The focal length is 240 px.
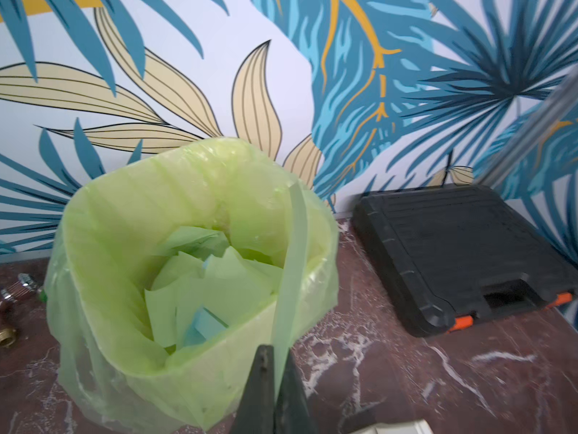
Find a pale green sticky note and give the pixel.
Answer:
[292,263]

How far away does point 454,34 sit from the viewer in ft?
1.324

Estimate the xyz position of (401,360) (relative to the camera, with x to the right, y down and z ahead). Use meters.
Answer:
(0.192, 0.231, 0.433)

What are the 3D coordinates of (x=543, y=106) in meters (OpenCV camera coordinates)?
(0.555, -0.227, 0.574)

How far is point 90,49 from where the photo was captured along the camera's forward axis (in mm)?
272

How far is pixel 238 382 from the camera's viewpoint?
19.9 cm

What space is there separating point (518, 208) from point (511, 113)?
22.9 cm

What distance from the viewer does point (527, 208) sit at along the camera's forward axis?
25.20 inches

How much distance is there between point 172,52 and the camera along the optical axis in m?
0.301

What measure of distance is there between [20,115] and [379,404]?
641 millimetres

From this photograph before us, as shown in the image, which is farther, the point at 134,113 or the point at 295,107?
the point at 295,107

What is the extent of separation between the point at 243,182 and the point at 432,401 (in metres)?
0.436

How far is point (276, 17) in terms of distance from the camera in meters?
0.313

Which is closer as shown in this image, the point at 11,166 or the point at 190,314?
the point at 190,314

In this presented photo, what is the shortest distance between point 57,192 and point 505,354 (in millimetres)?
835

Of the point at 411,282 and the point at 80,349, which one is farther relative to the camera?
the point at 411,282

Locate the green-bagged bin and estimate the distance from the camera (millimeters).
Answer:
(101, 241), 230 millimeters

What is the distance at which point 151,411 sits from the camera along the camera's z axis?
0.162 meters

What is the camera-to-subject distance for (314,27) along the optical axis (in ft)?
1.100
